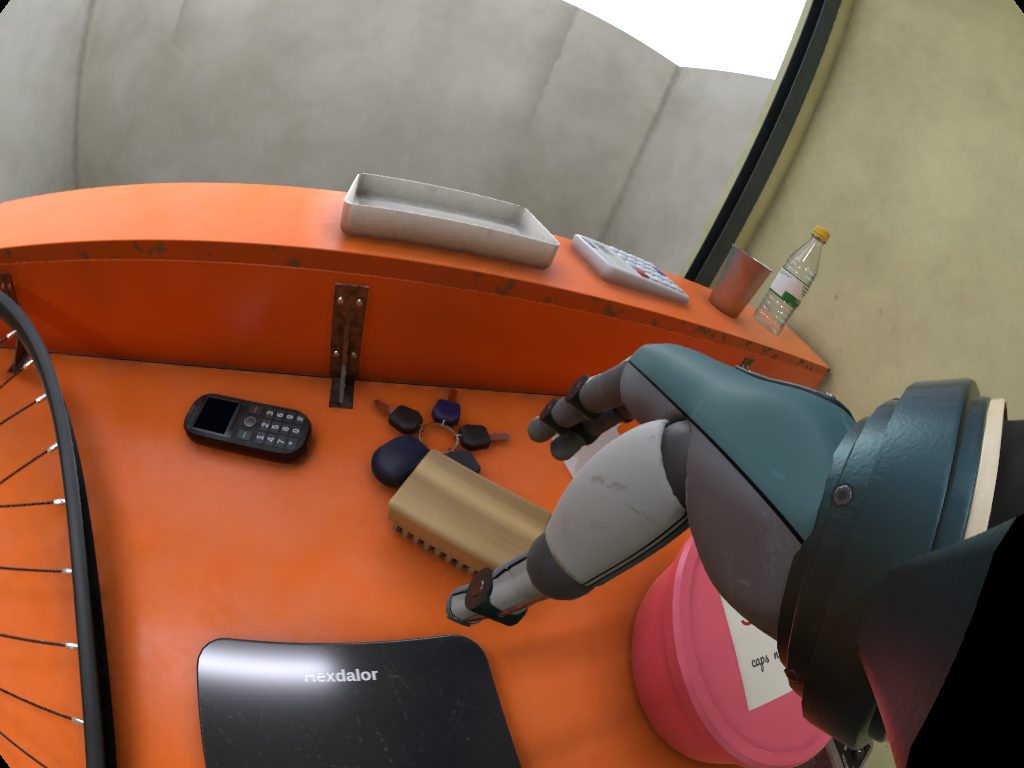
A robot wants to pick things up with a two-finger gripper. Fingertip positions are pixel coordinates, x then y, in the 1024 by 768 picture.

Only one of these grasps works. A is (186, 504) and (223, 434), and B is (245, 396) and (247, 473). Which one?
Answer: B

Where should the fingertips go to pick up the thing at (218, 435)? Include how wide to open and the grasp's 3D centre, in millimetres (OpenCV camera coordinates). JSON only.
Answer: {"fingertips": [[235, 476], [255, 394]], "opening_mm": 86, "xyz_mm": [-211, 38, 249]}

